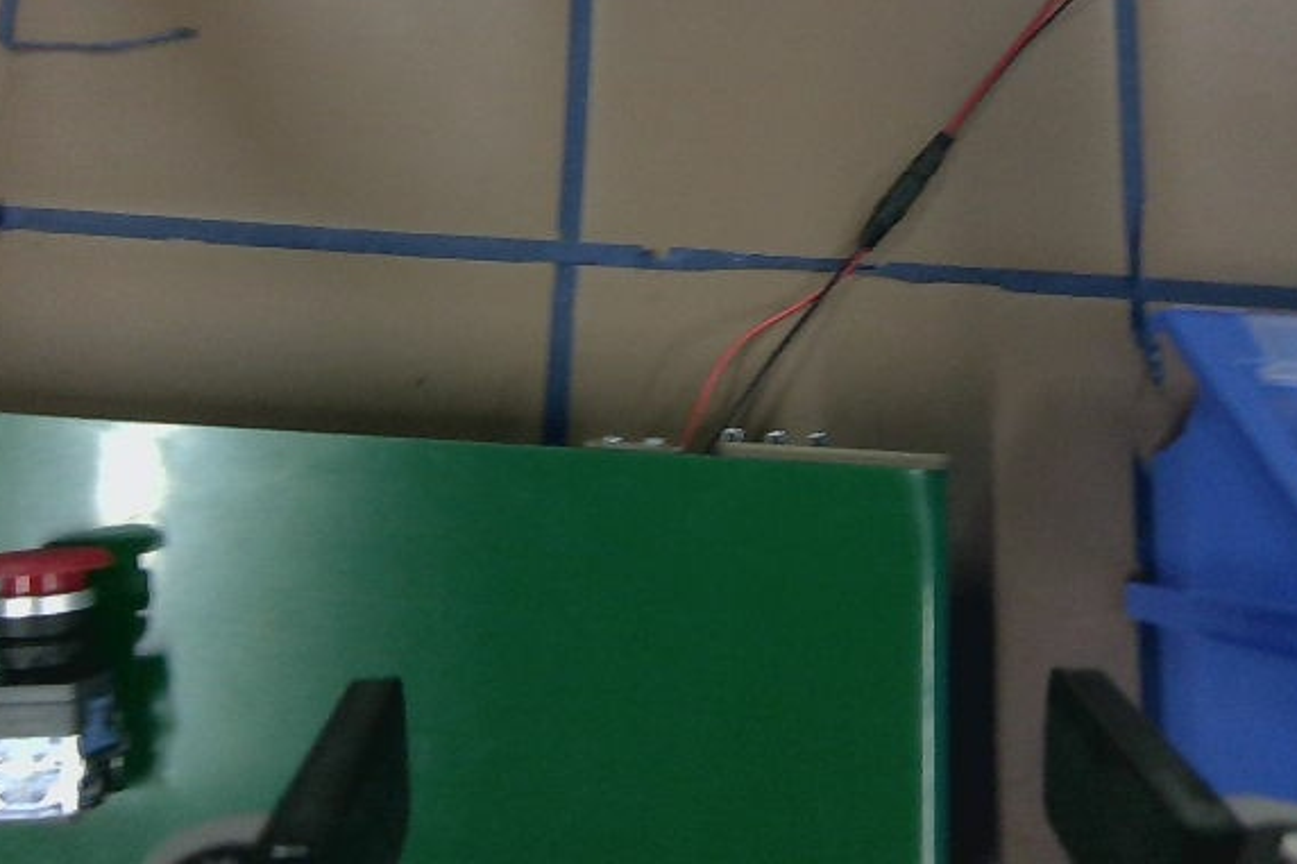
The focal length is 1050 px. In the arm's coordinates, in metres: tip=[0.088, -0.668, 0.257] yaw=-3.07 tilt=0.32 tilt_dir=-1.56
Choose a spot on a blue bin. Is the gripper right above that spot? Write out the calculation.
Blue bin: at (1250, 602)
Going straight down, the gripper lands at: (672, 625)
Offset right in the image ≈ 0.185 m
Offset up in the image ≈ 0.006 m
Image right, in the arm's axes = (cos(yaw), sin(yaw)) = (cos(-3.07), sin(-3.07)) = (-0.997, -0.072)
Image up, in the arm's axes = (-sin(yaw), cos(yaw)) = (0.072, -0.997)
Move = offset right × image right + offset up × image up = 0.185 × (-0.997, -0.072) + 0.006 × (0.072, -0.997) = (-0.184, -0.019) m
Goal = tip + move = (0.088, -0.668) + (-0.184, -0.019) = (-0.096, -0.687) m
Distance to move = √((-0.184)² + (-0.019)²) = 0.185 m
Lined up (within 0.02 m)? 0.185 ≥ 0.02, so no
